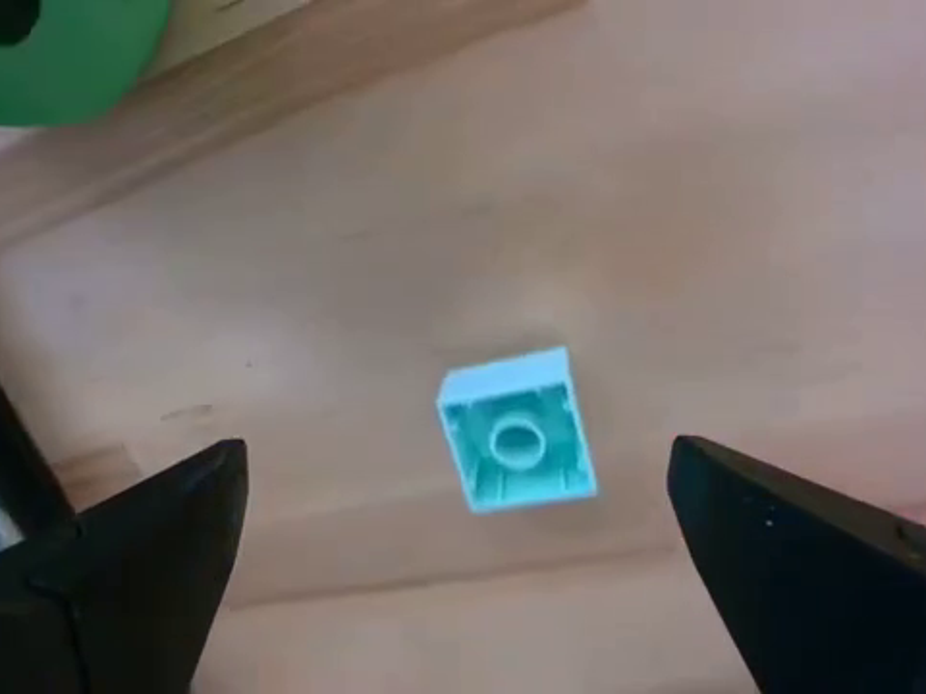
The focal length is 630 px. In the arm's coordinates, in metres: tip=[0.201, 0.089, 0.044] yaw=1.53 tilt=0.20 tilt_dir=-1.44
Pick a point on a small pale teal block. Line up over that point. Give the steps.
Small pale teal block: pixel (508, 407)
Going straight down, the gripper lands at: (489, 339)
Error right in the image ≈ 0.006 m
Error up in the image ≈ -0.011 m
Image right, in the arm's axes = (cos(yaw), sin(yaw)) = (cos(1.53), sin(1.53)) = (0.041, 0.999)
Image up, in the arm's axes = (-sin(yaw), cos(yaw)) = (-0.999, 0.041)
Move = error right × image right + error up × image up = 0.006 × (0.041, 0.999) + (-0.011) × (-0.999, 0.041) = (0.011, 0.006) m
Goal = tip + move = (0.201, 0.089) + (0.011, 0.006) = (0.212, 0.095) m
Length of the move = √(0.011² + 0.006²) = 0.013 m
Lined up already (within 0.02 m)? 0.013 < 0.02, so yes
